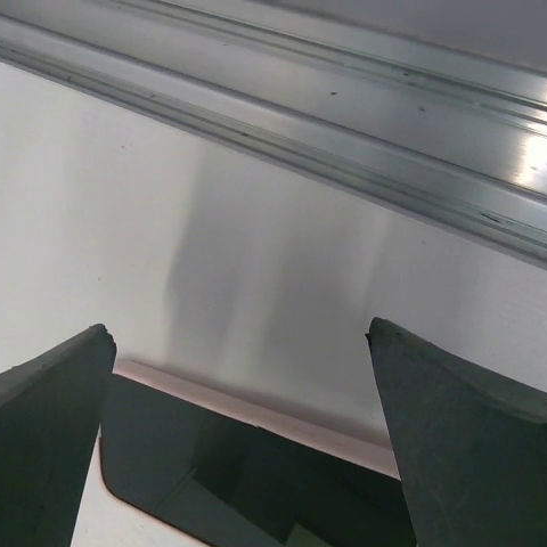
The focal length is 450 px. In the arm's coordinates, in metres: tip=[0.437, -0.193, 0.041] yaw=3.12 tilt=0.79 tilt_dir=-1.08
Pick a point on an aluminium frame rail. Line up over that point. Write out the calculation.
Aluminium frame rail: at (358, 148)
Where the gripper would land: (270, 313)
Gap right in the image ≈ 0.029 m
Gap up in the image ≈ 0.061 m
Image right, in the arm's axes = (cos(yaw), sin(yaw)) = (cos(3.12), sin(3.12)) = (-1.000, 0.022)
Image up, in the arm's axes = (-sin(yaw), cos(yaw)) = (-0.022, -1.000)
Move = gap right × image right + gap up × image up = 0.029 × (-1.000, 0.022) + 0.061 × (-0.022, -1.000) = (-0.030, -0.060) m
Target = tip + move = (0.437, -0.193) + (-0.030, -0.060) = (0.407, -0.253) m
Length of the move = √((-0.030)² + (-0.060)²) = 0.067 m
Lined up before the move (within 0.02 m)? 0.067 ≥ 0.02, so no
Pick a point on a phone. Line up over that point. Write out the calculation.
Phone: at (254, 479)
Where the gripper would land: (270, 313)
Gap right in the image ≈ -0.003 m
Gap up in the image ≈ -0.068 m
Image right, in the arm's axes = (cos(yaw), sin(yaw)) = (cos(3.12), sin(3.12)) = (-1.000, 0.022)
Image up, in the arm's axes = (-sin(yaw), cos(yaw)) = (-0.022, -1.000)
Move = gap right × image right + gap up × image up = -0.003 × (-1.000, 0.022) + (-0.068) × (-0.022, -1.000) = (0.004, 0.068) m
Target = tip + move = (0.437, -0.193) + (0.004, 0.068) = (0.441, -0.125) m
Length of the move = √(0.004² + 0.068²) = 0.068 m
Lined up before the move (within 0.02 m)? 0.068 ≥ 0.02, so no
